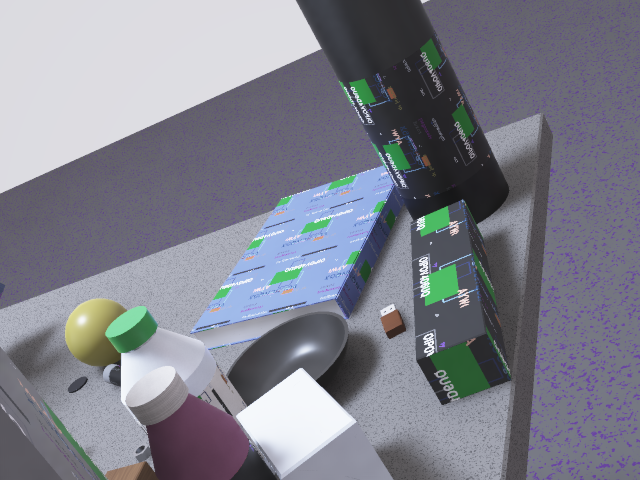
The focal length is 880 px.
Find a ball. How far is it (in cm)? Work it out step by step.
Position in the image: (92, 332)
Edges: (90, 365), (98, 299)
Size in pixels = √((98 − 90)² + (365 − 299)²) = 66 px
Real size ≈ 6.4 cm
Depth = focal length × real size ÷ size in pixels = 880 × 6.4 ÷ 66 = 85.3 cm
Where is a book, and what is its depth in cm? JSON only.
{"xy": [305, 259], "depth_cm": 79.9}
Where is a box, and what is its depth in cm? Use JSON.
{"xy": [455, 306], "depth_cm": 57.4}
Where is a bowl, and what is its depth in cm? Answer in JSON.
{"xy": [291, 353], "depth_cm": 69.7}
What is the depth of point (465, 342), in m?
0.54
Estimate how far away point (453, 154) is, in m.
0.72
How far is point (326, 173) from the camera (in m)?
3.41
